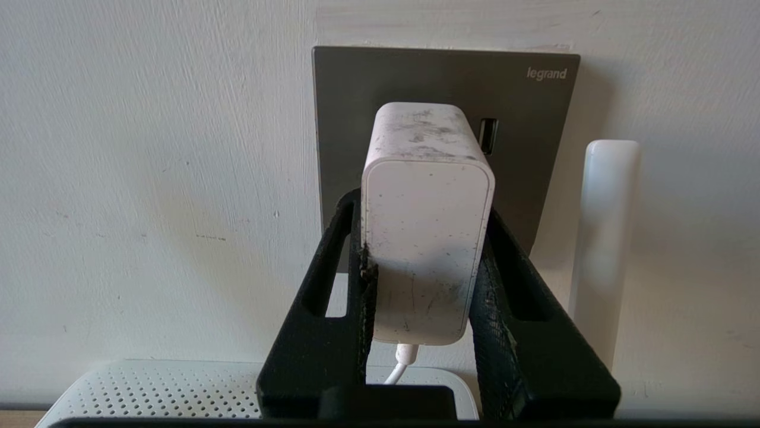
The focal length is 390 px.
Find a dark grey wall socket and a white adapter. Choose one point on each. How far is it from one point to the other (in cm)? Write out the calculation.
Dark grey wall socket: at (507, 87), depth: about 13.4 cm
White adapter: at (428, 176), depth: about 8.6 cm
Difference across the image: about 5.0 cm
Depth difference = 13.4 - 8.6 = 4.8 cm
Distance = sqrt(difference across the image^2 + depth difference^2) = sqrt(5.0^2 + 4.8^2) = 6.9 cm
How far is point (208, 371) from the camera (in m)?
0.20
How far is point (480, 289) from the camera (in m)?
0.10
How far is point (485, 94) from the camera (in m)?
0.14
